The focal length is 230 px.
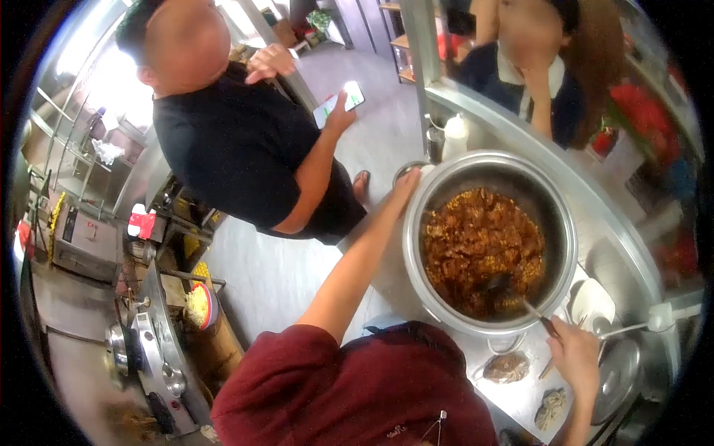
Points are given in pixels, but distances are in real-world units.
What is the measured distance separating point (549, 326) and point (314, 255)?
1.535 meters

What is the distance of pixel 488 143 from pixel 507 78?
0.629 ft

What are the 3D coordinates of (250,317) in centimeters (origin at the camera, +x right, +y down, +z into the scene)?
(-90.4, 77.6, 155.8)

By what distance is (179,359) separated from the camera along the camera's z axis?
0.728m

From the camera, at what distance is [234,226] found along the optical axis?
6.082 feet

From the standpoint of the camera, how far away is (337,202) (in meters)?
0.866

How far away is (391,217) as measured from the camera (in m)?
0.449

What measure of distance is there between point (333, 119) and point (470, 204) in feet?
1.323

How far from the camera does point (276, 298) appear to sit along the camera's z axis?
5.055 feet

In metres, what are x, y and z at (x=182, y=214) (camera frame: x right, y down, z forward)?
(-1.604, -0.062, 1.562)

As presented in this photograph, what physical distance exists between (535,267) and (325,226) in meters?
0.686

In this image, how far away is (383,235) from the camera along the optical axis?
43.1 centimetres

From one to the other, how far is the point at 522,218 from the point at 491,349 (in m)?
0.366

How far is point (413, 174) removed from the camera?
489 mm

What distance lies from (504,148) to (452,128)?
0.482 ft

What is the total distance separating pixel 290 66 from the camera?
42.1cm

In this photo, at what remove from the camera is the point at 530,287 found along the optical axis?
42.5 centimetres

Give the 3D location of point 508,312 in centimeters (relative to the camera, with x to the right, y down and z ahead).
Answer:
(35.2, 22.3, 44.1)
